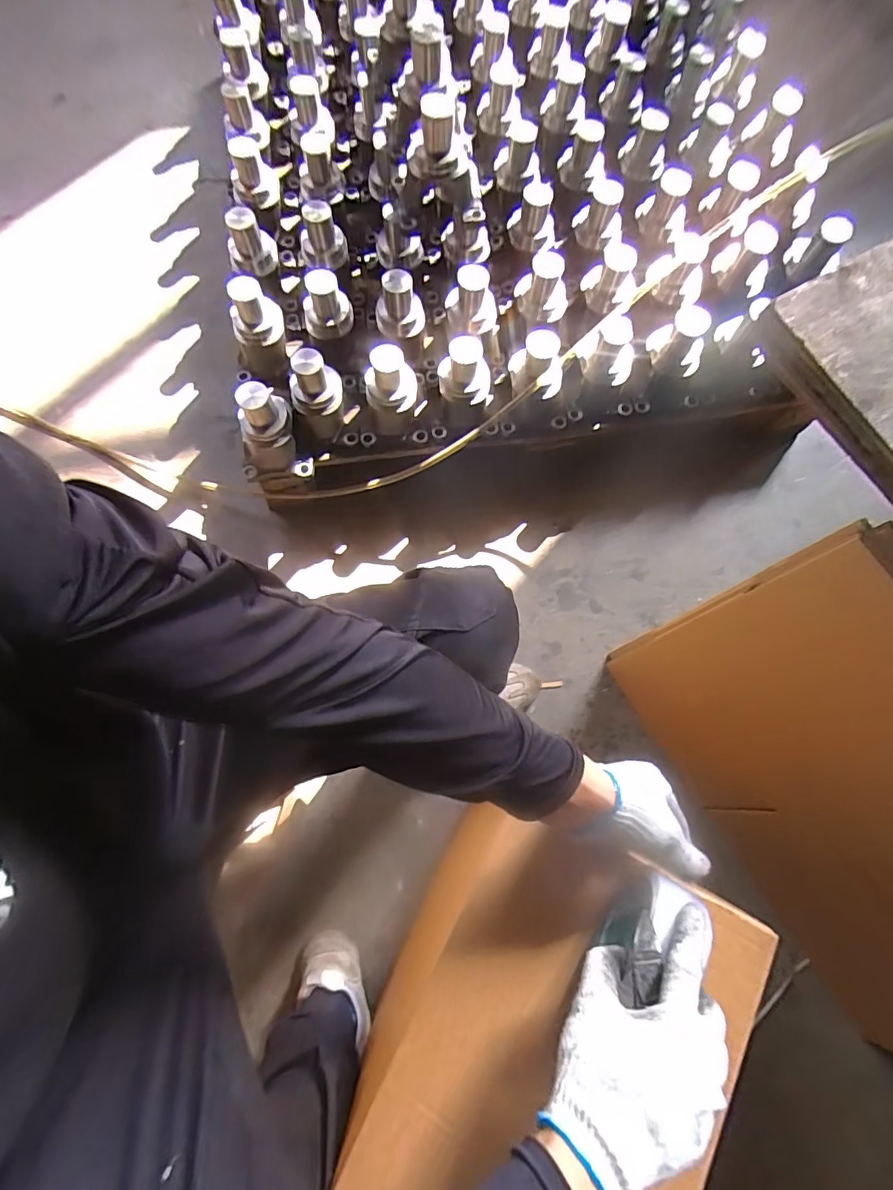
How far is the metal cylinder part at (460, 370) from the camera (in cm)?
77.9
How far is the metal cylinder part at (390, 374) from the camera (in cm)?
77.9
